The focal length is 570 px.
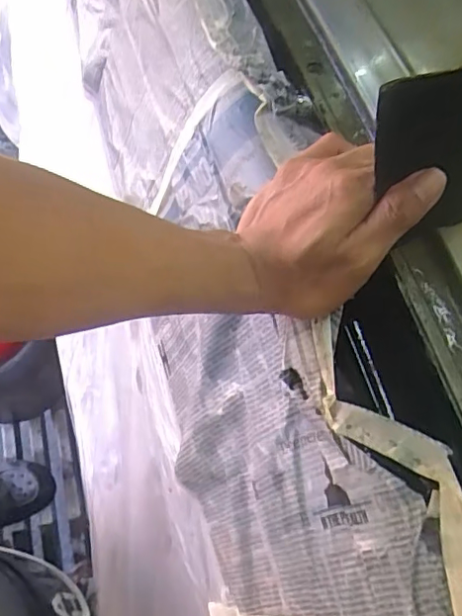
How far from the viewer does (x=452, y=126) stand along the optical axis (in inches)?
11.13

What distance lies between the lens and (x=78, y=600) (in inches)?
38.44

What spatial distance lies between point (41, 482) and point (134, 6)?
92.3cm

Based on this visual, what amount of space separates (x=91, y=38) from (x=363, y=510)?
658 mm

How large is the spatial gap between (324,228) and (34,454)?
1075 millimetres

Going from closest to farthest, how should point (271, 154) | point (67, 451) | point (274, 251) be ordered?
1. point (274, 251)
2. point (271, 154)
3. point (67, 451)

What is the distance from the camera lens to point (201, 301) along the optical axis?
32.1 centimetres

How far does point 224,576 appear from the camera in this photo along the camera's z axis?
0.462m

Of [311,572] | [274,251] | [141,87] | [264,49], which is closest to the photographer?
[274,251]

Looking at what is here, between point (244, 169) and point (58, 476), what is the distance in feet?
3.146

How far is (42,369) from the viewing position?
1.126m

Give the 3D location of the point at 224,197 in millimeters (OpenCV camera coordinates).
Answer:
(-5, -83, 423)

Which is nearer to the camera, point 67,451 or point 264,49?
point 264,49

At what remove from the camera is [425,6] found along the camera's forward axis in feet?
1.708

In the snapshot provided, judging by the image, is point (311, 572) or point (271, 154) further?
point (271, 154)

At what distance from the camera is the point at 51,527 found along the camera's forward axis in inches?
45.27

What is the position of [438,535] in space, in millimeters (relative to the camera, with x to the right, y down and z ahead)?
(105, 115, 287)

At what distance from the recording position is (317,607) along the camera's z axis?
352 millimetres

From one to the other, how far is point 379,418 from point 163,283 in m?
0.140

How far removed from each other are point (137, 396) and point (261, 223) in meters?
0.341

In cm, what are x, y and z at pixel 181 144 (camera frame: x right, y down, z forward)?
(-4.3, -14.1, 48.5)

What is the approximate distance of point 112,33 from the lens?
0.640 meters
